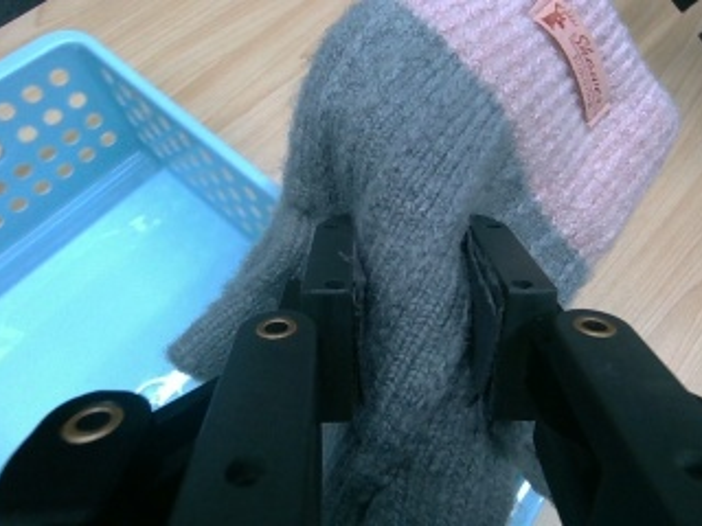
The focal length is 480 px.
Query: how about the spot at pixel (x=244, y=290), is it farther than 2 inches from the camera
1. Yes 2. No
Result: 1
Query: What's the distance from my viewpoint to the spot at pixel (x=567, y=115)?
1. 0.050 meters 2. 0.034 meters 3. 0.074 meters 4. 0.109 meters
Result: 4
